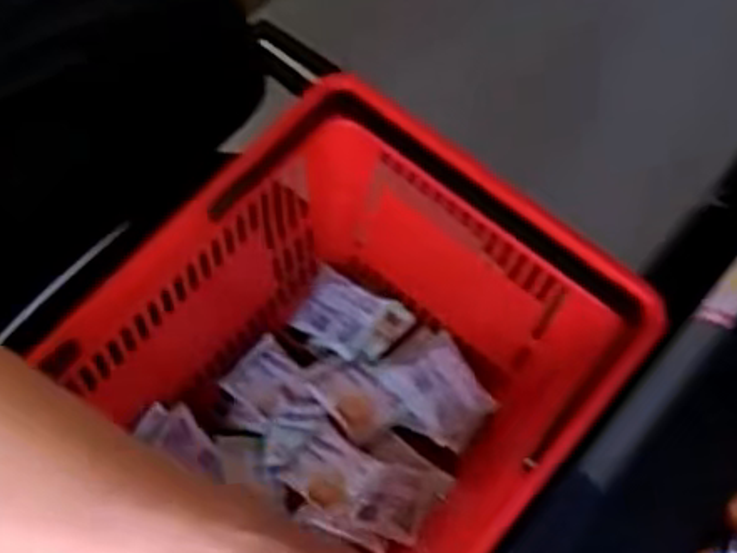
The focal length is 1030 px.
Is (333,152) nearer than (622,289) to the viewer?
No

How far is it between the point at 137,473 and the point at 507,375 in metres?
0.663

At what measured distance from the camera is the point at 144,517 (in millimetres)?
288

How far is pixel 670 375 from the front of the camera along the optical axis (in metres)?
1.080

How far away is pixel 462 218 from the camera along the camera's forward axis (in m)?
0.839

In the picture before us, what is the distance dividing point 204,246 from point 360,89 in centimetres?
17.7

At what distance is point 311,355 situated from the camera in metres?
0.976

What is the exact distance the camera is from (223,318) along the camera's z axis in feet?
2.983

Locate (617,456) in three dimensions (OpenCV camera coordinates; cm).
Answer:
(24.5, 18.0, 105.8)

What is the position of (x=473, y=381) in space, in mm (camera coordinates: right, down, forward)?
(92, 94, 938)

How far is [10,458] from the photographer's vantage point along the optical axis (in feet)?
0.963

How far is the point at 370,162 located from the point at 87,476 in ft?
2.008

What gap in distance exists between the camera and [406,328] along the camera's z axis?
0.981 meters

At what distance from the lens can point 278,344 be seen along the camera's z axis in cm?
97.3

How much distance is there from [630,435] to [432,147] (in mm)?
414

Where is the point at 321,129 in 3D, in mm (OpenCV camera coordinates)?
(-40, -119, 841)

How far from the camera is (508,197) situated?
2.659 feet

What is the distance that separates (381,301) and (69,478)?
69.1 centimetres

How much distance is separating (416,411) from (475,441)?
0.062m
